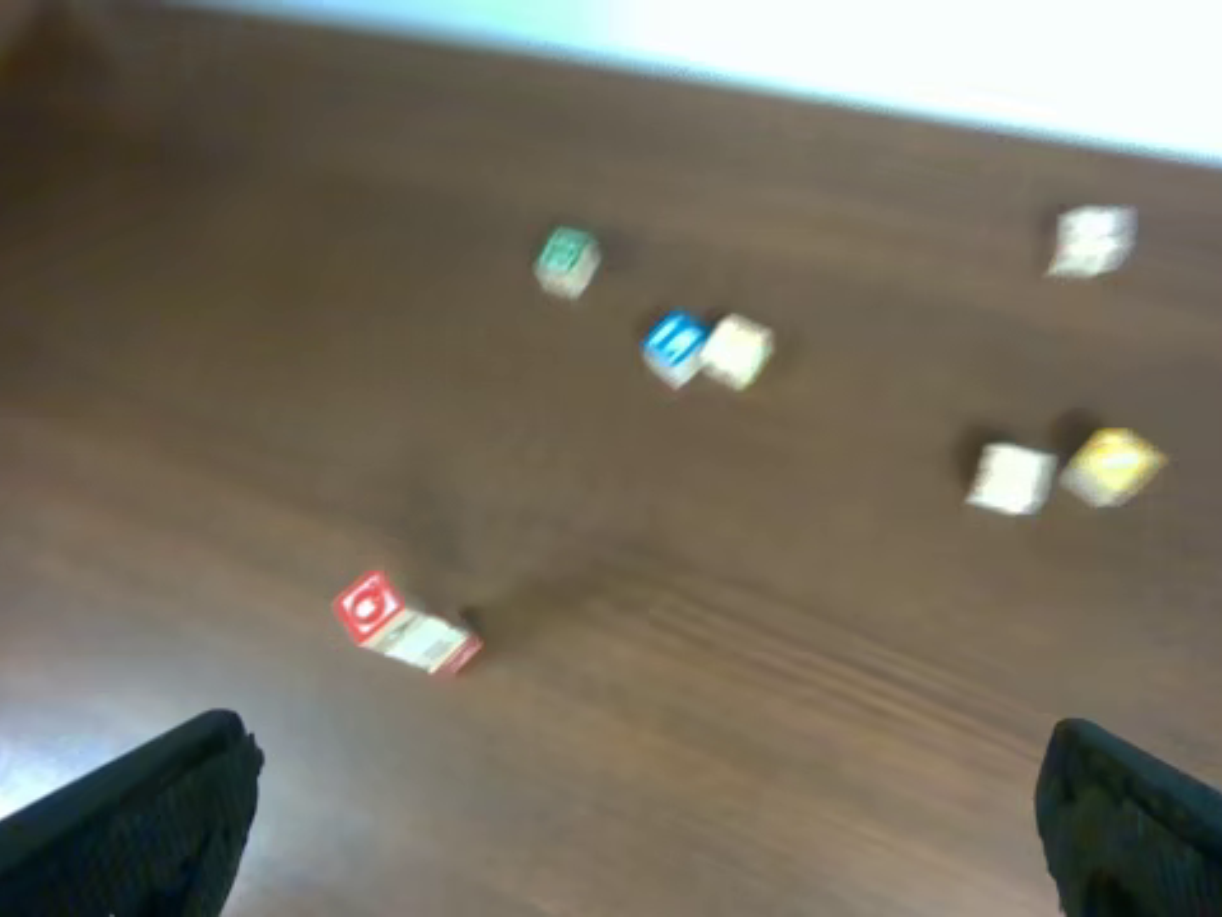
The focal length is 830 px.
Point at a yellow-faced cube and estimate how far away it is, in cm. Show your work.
Position in the image: (1116, 462)
Endpoints: (1086, 501), (1137, 437)
Apparent size = √((1137 − 1086)² + (501 − 437)²) = 82 px
Actual size ≈ 4.6 cm
Depth = focal length × actual size / apparent size = 830 × 4.6 / 82 = 46.6 cm
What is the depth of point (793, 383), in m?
0.558
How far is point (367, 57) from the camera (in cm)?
73.7
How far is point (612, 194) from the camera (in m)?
0.638
